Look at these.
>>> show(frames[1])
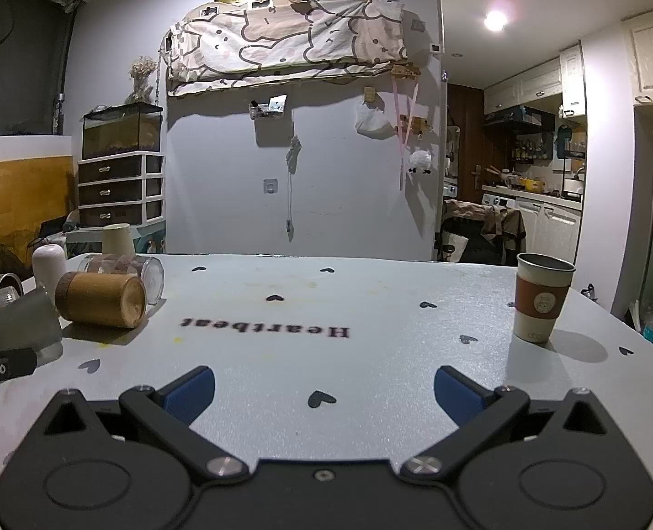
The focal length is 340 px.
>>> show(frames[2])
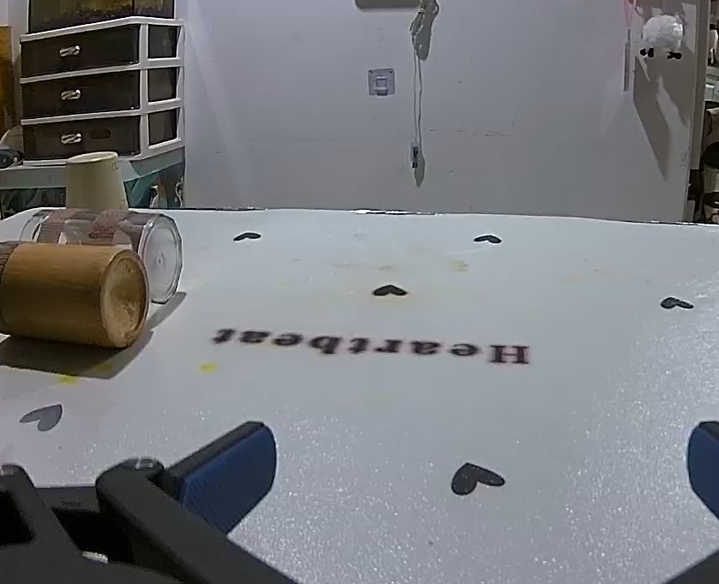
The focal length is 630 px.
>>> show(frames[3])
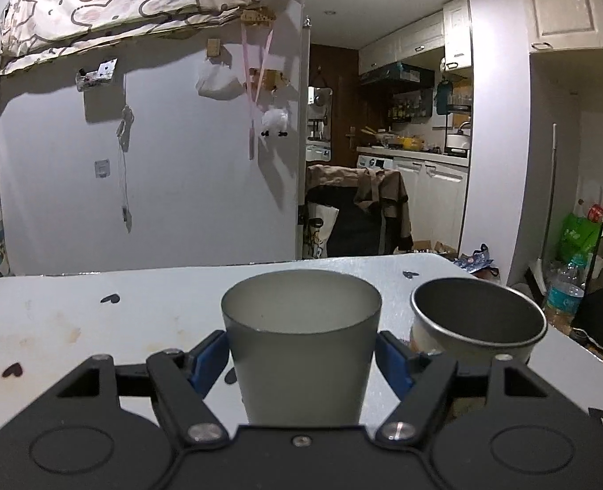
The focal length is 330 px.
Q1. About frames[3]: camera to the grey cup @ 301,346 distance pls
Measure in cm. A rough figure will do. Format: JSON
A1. {"estimate_cm": 11}

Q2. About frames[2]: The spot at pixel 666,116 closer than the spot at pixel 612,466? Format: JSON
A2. {"estimate": false}

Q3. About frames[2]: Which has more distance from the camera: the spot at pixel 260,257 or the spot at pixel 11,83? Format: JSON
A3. {"estimate": "spot at pixel 11,83"}

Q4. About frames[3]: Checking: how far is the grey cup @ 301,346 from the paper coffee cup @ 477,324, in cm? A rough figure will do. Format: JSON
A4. {"estimate_cm": 15}

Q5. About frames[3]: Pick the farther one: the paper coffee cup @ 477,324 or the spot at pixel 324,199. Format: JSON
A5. {"estimate": "spot at pixel 324,199"}

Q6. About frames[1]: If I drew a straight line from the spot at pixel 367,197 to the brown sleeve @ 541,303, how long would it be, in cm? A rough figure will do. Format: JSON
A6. {"estimate_cm": 101}

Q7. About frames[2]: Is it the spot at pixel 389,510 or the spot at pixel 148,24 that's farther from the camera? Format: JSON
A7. {"estimate": "spot at pixel 148,24"}

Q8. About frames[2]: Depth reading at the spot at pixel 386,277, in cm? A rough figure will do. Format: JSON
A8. {"estimate_cm": 55}

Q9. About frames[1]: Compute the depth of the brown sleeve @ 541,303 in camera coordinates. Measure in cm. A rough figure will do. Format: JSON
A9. {"estimate_cm": 36}

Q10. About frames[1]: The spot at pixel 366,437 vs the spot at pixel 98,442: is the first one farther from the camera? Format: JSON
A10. {"estimate": true}

